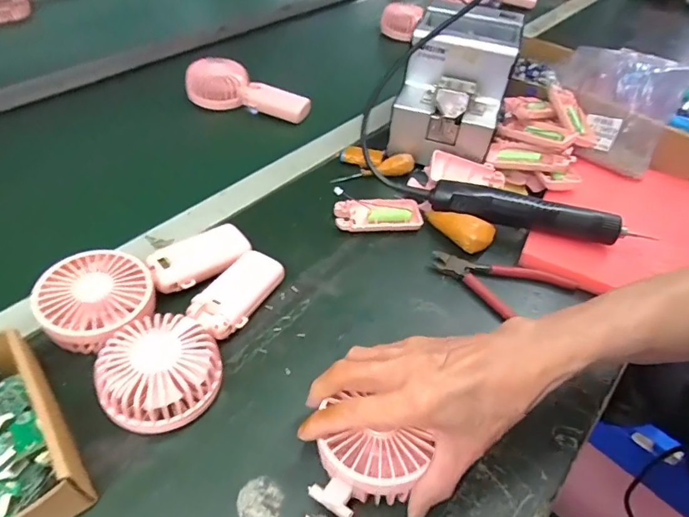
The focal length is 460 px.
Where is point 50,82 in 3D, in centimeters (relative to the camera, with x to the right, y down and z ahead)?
(-41.0, -24.4, 64.5)

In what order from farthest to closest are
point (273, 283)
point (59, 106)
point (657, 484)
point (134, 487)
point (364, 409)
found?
point (59, 106), point (657, 484), point (273, 283), point (134, 487), point (364, 409)

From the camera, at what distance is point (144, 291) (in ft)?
1.296

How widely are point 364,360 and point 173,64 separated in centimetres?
65.0

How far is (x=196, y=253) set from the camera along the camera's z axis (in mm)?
437

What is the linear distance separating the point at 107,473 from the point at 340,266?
27.0 centimetres

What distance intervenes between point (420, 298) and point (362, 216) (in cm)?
12.4

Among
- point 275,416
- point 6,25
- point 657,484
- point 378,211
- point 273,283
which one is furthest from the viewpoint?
point 6,25

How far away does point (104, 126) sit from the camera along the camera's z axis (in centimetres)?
70.8

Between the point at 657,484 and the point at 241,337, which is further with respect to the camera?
the point at 657,484

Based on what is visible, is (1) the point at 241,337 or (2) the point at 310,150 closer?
(1) the point at 241,337

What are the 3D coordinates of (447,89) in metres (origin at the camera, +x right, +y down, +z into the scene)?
(0.120, -0.196, 0.537)

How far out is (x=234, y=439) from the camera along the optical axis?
14.70 inches

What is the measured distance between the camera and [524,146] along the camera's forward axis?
568mm

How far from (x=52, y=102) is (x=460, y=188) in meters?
0.590

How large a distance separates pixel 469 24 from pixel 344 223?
1.008ft

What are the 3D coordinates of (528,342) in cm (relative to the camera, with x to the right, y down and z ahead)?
(12.2, 5.5, 30.7)

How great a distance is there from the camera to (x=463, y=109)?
53.9cm

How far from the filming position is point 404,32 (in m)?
0.842

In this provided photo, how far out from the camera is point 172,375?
13.43 inches

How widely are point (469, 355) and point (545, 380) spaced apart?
0.048 m

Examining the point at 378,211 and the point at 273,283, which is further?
the point at 378,211

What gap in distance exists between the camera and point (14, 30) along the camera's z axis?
0.872 meters
